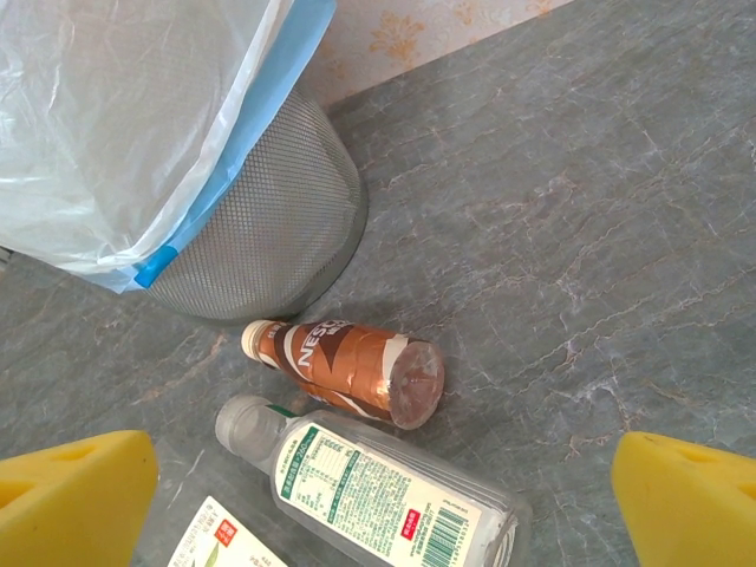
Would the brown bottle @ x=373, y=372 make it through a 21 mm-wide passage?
No.
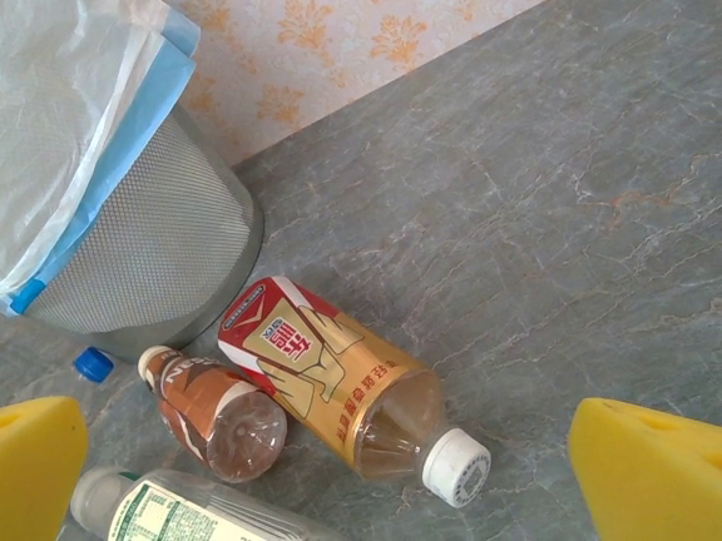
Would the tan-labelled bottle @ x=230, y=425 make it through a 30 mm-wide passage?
No.
